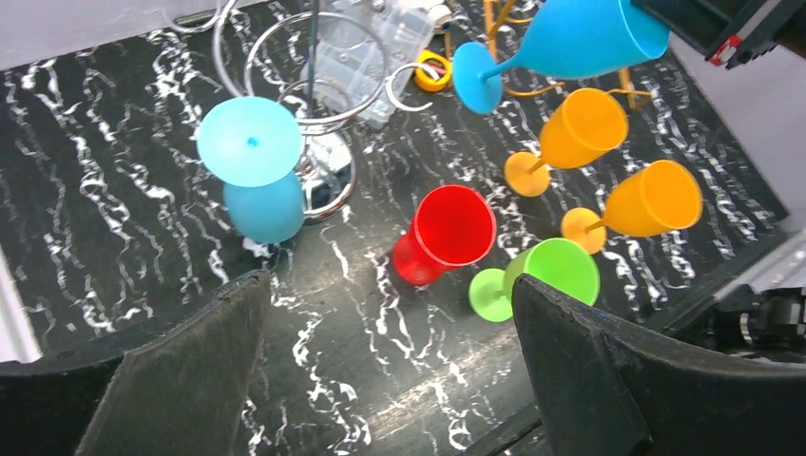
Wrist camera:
Query: Need the left-right offset of the blue cup at (x=267, y=206) wrt the fingertips.
Options: right by 12 cm | left by 12 cm
Result: left by 12 cm
Query: What forward distance along the approach axis separates the fingertips from the blue cup at (x=267, y=206)?
Options: 26 cm | 12 cm | 18 cm | 8 cm
Result: 18 cm
